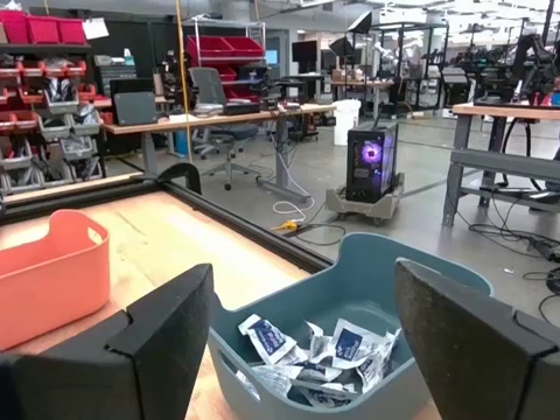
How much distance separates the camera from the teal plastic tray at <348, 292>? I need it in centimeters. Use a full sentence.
Along the camera's viewing axis, the teal plastic tray is 38.5 cm out.
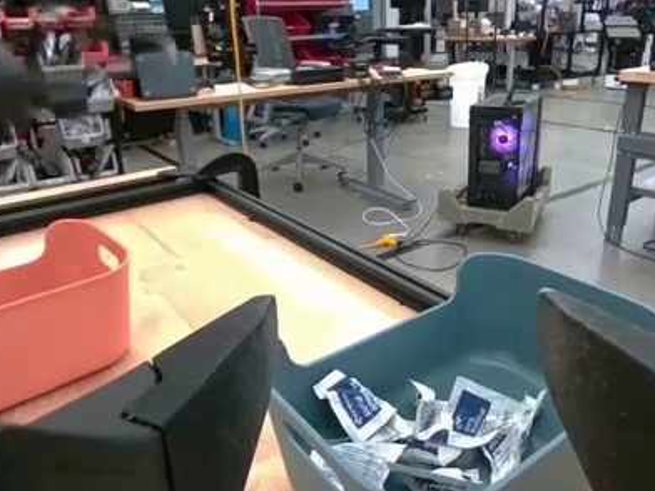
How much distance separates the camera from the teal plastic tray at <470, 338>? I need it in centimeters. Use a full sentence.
Along the camera's viewing axis, the teal plastic tray is 38.5 cm out.
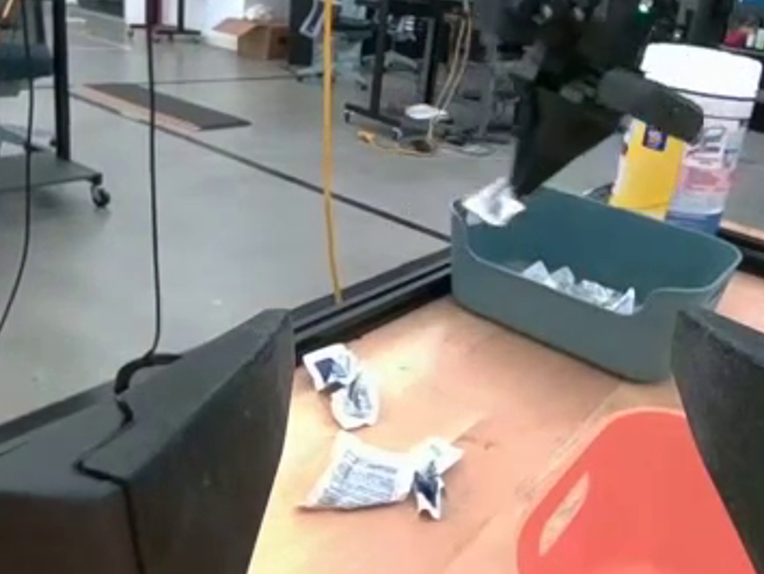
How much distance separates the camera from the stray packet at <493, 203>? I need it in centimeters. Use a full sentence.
Along the camera's viewing axis, the stray packet at <493, 203> is 48.1 cm out.
